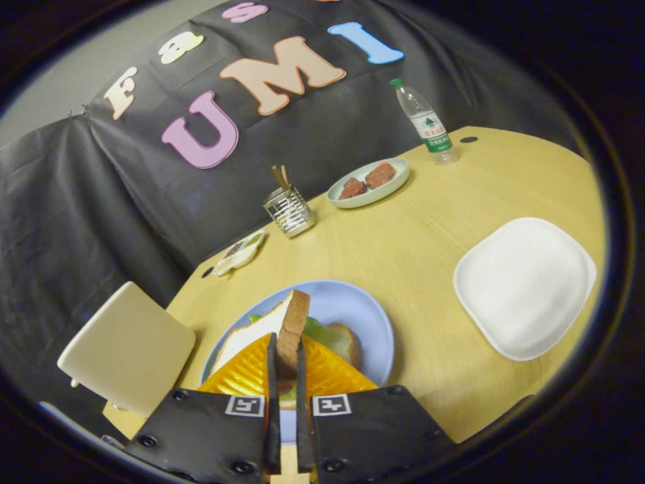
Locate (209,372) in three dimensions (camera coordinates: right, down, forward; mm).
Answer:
(-116, 163, 174)

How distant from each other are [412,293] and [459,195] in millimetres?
220

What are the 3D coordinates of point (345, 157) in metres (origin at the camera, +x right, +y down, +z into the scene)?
(0.086, -0.331, 0.706)

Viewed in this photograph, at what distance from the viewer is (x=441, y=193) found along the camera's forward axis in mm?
331

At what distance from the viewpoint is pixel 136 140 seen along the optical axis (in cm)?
62.3

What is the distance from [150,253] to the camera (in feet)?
2.49

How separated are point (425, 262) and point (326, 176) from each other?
0.60m

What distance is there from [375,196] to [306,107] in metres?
0.50

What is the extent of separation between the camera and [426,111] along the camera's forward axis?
31.6cm

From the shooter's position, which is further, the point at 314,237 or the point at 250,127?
the point at 250,127

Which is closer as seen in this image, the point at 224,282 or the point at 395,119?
the point at 224,282

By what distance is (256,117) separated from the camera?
2.062 ft

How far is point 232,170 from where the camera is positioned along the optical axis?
2.391 ft

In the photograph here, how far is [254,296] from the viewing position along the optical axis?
0.33m

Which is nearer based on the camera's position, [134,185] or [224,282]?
[224,282]

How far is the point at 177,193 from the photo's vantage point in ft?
2.50

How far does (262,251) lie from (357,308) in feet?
1.15

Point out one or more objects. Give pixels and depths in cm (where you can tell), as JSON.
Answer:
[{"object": "blue plate", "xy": [365, 316], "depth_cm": 18.4}, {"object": "small dish", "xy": [238, 254], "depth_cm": 52.8}, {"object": "metal holder", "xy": [289, 210], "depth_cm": 46.6}, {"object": "water bottle", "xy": [425, 122]}]
